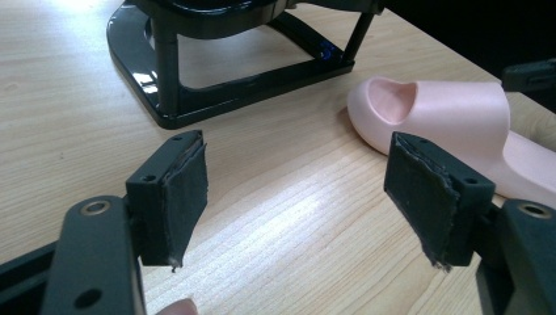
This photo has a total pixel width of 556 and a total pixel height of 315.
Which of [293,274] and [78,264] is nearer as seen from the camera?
[78,264]

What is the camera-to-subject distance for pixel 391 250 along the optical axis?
212 millimetres

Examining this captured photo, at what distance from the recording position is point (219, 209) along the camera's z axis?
0.200 m

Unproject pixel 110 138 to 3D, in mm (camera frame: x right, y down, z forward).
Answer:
(-129, -14, 219)

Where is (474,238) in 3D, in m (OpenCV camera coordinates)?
(0.053, 0.022, 0.075)

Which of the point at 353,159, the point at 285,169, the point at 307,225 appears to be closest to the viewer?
the point at 307,225

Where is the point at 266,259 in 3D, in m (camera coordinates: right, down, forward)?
(-0.006, 0.067, 0.185)

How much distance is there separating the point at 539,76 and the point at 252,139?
0.316 m

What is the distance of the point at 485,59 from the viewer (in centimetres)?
61.4

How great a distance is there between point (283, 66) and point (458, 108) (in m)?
0.194

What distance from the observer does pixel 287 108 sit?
0.969 ft

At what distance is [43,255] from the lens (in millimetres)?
65

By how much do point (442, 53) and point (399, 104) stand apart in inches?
12.35

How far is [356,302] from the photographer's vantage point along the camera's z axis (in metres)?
0.180

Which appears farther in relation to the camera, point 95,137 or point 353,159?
point 353,159

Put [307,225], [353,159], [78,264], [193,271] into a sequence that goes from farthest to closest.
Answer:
1. [353,159]
2. [307,225]
3. [193,271]
4. [78,264]

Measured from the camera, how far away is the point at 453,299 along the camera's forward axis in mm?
198

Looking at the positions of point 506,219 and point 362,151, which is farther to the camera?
point 362,151

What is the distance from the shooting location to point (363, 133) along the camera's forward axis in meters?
0.275

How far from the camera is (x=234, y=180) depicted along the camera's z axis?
0.220 meters

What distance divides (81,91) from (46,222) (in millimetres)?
127

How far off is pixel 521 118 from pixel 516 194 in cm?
21.8
